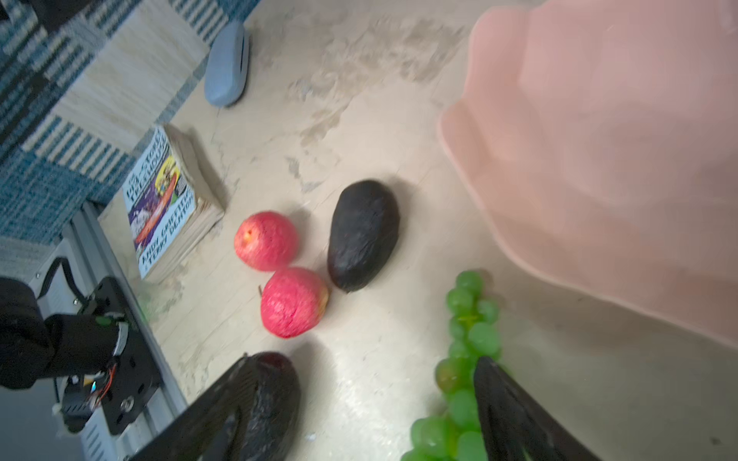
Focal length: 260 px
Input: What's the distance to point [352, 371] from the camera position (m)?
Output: 0.219 m
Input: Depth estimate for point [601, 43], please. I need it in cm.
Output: 20.6 cm
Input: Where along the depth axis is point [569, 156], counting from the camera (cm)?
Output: 20.3 cm
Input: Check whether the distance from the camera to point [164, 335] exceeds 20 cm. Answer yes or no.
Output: Yes
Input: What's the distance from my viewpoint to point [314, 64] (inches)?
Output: 14.5 in
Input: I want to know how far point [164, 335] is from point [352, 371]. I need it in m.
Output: 0.246 m
